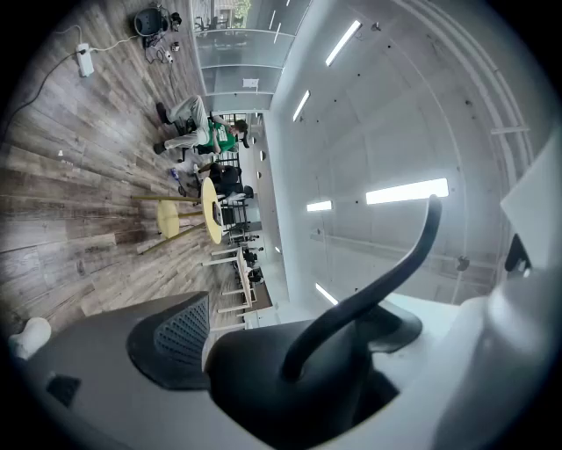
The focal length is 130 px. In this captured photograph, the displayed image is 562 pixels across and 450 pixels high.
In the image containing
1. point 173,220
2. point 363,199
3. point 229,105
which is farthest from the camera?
point 229,105

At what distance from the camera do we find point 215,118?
5.775 ft

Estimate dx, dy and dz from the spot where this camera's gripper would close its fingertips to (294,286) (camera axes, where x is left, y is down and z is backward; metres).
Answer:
(-0.562, 2.816, -5.658)

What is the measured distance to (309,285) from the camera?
234.99 inches

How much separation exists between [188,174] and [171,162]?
2.260 ft

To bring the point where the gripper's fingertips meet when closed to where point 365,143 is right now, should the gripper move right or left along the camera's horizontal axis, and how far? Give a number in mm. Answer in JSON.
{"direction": "right", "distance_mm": 2104}

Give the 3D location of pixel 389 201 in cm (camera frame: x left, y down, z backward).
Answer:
(-164.3, -35.3, -170.0)

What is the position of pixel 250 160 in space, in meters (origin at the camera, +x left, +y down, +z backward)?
(1.755, -3.591, -6.885)

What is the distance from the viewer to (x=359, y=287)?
3325 mm

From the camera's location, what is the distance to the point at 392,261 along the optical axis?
2368mm

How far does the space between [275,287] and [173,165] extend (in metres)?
6.699

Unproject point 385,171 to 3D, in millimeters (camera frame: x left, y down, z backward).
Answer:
(-2311, -1190, -2435)

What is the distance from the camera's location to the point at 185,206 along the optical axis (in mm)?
2083

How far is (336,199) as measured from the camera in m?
4.161

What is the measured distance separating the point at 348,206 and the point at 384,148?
1876 mm

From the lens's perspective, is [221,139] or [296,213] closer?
[221,139]

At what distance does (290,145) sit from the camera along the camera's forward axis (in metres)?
5.417

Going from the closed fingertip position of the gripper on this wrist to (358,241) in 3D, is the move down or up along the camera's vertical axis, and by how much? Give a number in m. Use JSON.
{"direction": "down", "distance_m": 0.387}

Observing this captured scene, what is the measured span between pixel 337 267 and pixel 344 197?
92.83 inches

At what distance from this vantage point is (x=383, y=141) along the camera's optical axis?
89.34 inches

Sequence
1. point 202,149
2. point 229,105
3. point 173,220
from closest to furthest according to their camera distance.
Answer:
point 173,220, point 202,149, point 229,105

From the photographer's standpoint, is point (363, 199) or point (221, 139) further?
point (363, 199)

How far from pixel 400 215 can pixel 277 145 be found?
17.194ft

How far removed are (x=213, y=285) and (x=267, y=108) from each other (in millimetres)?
7157

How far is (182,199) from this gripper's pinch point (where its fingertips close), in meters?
1.350

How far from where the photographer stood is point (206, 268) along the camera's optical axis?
269.7 cm

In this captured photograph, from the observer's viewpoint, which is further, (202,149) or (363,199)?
(363,199)
